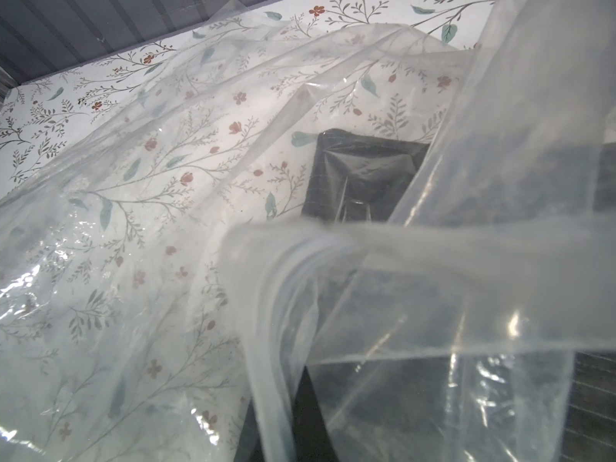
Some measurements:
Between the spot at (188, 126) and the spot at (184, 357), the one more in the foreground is the spot at (184, 357).
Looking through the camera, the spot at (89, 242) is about two hundred fifty-nine millimetres away.
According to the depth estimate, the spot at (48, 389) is two hundred thirteen millimetres from the camera.
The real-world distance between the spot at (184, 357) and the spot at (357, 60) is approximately three hundred nineteen millimetres.
